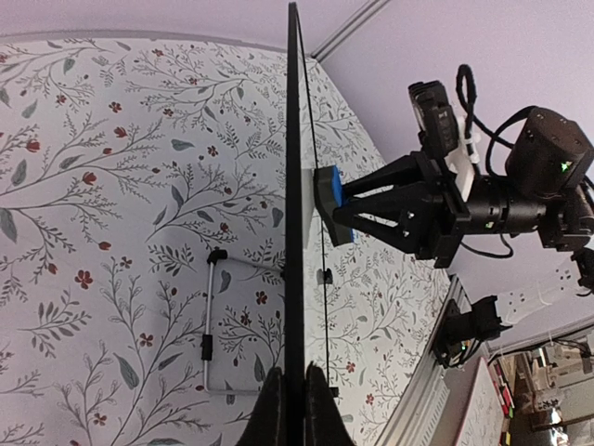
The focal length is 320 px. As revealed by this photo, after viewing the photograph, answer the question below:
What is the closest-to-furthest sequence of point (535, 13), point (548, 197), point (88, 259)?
point (548, 197)
point (88, 259)
point (535, 13)

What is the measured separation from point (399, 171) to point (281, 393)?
22.2 cm

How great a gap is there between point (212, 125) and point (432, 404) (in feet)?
1.995

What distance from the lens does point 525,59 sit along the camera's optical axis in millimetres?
527

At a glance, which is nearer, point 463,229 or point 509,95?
point 463,229

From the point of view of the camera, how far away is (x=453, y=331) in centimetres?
59.0

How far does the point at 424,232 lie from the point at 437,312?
479 mm

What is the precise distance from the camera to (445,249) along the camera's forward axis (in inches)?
9.37

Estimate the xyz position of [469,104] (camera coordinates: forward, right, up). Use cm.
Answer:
(19.2, 12.4, 8.1)

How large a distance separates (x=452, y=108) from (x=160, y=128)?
327mm

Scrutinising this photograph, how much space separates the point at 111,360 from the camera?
8.82 inches

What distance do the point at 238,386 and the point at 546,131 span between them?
36.3 centimetres

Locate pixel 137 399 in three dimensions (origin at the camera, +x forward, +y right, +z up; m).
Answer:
(0.223, -0.136, -0.157)

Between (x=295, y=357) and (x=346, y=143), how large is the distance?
62.8 centimetres

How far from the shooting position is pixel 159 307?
0.276 meters

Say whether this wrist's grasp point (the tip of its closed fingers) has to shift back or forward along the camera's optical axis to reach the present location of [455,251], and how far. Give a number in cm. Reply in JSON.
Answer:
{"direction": "forward", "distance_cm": 14.5}

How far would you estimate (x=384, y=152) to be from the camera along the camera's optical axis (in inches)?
32.19

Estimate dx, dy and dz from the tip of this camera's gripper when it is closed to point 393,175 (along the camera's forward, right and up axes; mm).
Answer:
(166, 85, 89)

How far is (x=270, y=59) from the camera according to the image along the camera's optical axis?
61.9 cm

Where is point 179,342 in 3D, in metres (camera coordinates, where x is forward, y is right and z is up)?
(0.273, -0.109, -0.118)

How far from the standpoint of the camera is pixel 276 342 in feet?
1.130

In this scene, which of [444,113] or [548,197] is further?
[548,197]

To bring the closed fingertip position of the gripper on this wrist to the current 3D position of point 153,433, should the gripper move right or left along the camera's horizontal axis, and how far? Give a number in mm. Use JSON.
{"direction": "left", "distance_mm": 124}

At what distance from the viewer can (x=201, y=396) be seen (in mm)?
262

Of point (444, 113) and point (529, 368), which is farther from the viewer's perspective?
point (529, 368)

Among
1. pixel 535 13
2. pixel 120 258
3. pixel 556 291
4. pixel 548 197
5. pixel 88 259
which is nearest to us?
pixel 548 197

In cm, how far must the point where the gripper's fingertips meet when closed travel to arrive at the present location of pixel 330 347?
32.5
